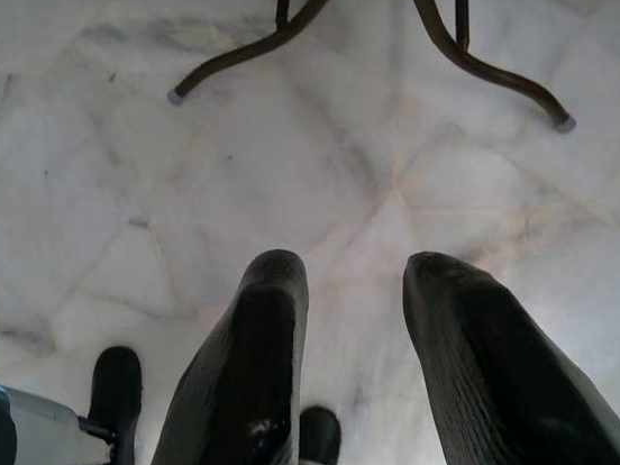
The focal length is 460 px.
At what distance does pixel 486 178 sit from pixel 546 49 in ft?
0.977

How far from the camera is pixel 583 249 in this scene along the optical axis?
715 millimetres

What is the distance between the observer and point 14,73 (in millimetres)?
842

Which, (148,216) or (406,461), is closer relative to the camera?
(406,461)

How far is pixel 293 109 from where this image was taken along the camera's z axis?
78.7cm

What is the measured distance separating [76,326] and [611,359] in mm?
805

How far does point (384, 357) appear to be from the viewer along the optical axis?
665 millimetres

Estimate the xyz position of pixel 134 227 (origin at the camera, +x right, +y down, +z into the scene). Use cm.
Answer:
(-29.1, -0.8, 73.9)

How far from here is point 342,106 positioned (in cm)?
78.6

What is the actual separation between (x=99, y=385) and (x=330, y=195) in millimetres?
452

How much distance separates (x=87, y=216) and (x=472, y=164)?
0.644 meters

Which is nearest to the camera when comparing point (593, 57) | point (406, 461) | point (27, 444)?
point (27, 444)

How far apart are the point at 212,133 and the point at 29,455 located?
1.789 feet

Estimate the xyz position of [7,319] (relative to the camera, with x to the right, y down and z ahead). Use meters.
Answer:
(-0.486, 0.140, 0.704)

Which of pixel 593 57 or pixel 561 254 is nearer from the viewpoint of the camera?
pixel 561 254

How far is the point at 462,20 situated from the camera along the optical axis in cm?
67.6

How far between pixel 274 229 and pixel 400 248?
20.1 centimetres

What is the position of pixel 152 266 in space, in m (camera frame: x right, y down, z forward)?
(-0.255, 0.055, 0.721)

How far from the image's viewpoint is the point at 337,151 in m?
0.764

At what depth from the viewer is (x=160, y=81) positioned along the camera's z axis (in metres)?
0.813

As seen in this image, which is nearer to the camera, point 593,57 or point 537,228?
point 537,228

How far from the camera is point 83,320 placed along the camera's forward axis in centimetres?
70.1

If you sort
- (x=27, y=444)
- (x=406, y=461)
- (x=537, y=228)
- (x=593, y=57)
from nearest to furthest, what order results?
(x=27, y=444), (x=406, y=461), (x=537, y=228), (x=593, y=57)
